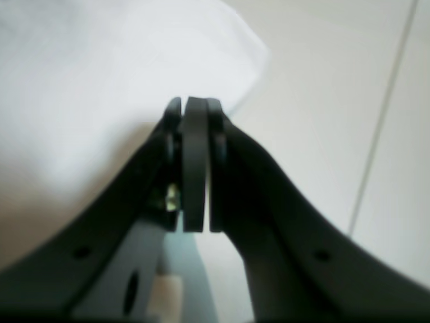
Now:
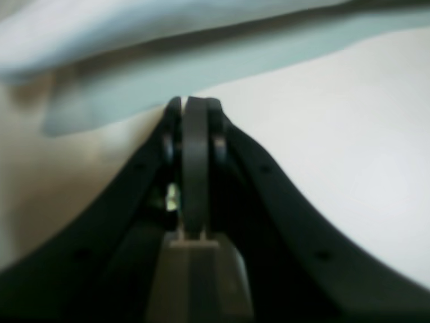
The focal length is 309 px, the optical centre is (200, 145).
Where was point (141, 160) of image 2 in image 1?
on the gripper
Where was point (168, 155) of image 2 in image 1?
on the gripper
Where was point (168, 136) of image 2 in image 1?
on the gripper
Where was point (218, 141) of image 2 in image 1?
on the gripper
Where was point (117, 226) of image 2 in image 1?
on the gripper
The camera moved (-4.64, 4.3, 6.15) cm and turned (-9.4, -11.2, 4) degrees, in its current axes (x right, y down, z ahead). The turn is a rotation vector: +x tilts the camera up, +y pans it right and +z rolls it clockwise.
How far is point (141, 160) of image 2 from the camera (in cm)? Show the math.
Match in image 1: it moves with the camera, so can't triangulate
Depth by eye: about 8.7 cm
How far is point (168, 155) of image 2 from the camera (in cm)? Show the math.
Match in image 1: it moves with the camera, so can't triangulate
Depth by eye: about 9.3 cm
